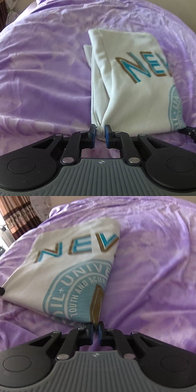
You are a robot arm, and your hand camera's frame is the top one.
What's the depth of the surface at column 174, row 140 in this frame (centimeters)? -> I'd say 20 centimeters.
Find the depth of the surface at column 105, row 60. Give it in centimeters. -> 21 centimeters.
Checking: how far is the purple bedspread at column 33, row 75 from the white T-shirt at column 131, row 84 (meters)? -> They're about 0.18 meters apart.
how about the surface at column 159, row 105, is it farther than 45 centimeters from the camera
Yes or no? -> no
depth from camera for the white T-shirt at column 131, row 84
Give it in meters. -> Looks like 0.19 meters.
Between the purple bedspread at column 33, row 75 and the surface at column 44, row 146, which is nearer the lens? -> The surface at column 44, row 146, I think.
